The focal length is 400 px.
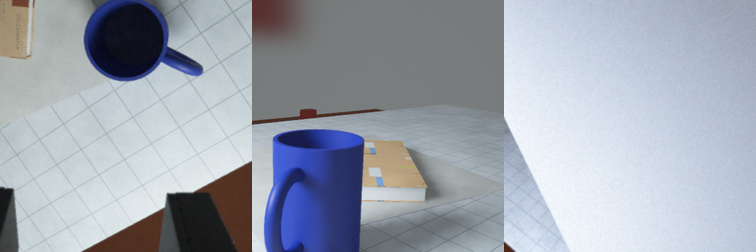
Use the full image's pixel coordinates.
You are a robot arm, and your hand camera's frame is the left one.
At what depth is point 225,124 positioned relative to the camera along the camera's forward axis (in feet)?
1.36

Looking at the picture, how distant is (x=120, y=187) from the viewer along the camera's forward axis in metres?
0.45

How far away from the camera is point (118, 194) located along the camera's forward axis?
44.7 cm

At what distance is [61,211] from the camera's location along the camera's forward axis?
46.1 cm

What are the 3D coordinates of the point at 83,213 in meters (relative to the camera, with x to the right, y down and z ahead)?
(-0.049, 0.099, 0.458)

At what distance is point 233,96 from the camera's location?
1.329 ft

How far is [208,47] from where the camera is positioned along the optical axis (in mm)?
395

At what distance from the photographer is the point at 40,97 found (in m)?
0.43

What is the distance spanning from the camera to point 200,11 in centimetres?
38.7

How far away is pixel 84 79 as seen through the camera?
0.42 m
